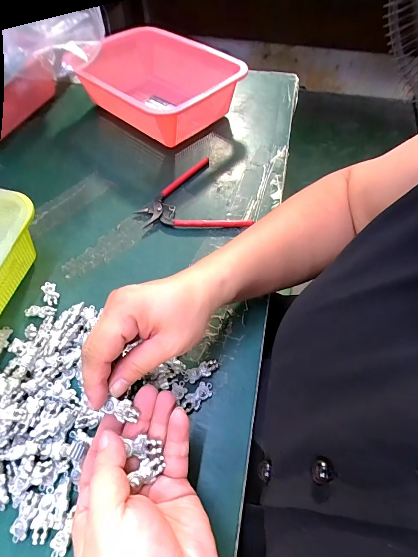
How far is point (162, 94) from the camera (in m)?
0.48
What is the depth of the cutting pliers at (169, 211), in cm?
40.8
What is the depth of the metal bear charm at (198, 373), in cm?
28.6
